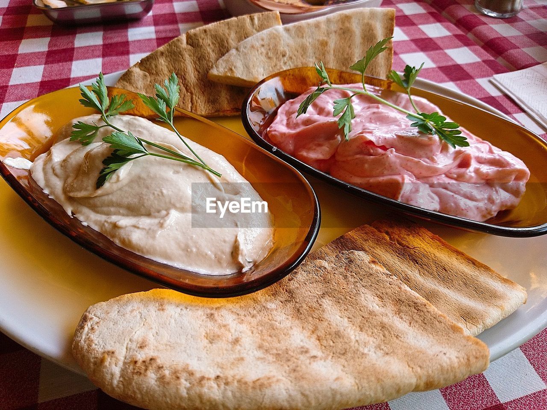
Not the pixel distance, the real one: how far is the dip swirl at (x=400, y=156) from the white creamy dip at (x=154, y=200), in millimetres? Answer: My estimate is 112 millimetres.
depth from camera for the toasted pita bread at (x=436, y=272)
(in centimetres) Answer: 26.0 centimetres or so.
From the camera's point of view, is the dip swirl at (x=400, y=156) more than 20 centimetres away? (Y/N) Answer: Y.
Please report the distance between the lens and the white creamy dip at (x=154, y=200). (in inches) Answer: Around 10.5 inches.
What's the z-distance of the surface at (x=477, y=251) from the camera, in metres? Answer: Maybe 0.280 metres.
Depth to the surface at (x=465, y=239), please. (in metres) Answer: Depth: 0.285 metres.
